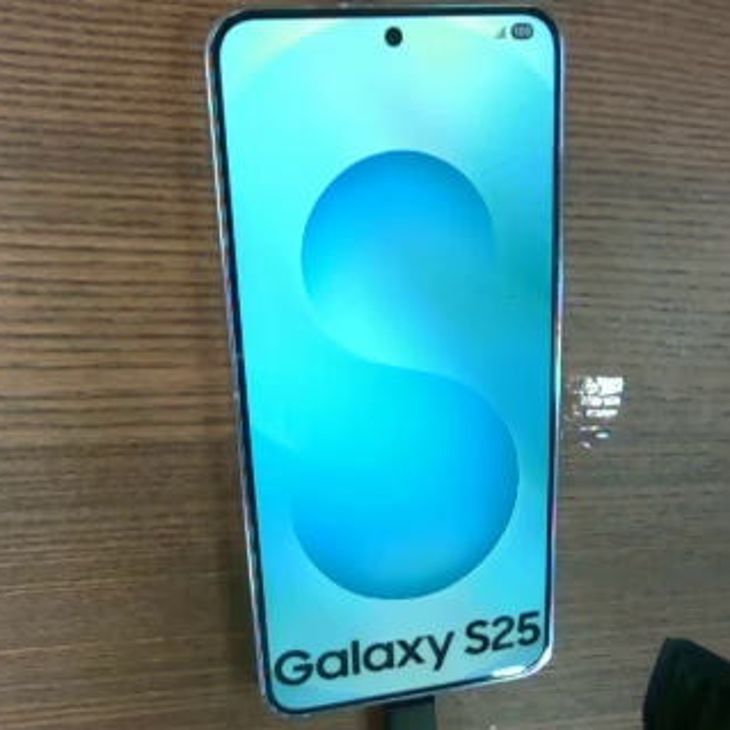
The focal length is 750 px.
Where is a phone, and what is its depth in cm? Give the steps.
Location: (394, 344)
Edges: (235, 362), (560, 355)
Size in the image = √((560 - 235)² + (362 - 355)²) = 325 px
Actual size ≈ 7.0 cm
Distance from the camera = focal length · actual size / size in the image = 750 · 7.0 / 325 = 16.2 cm
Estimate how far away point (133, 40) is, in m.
0.14
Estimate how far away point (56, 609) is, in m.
0.16
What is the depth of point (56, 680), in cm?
16.2
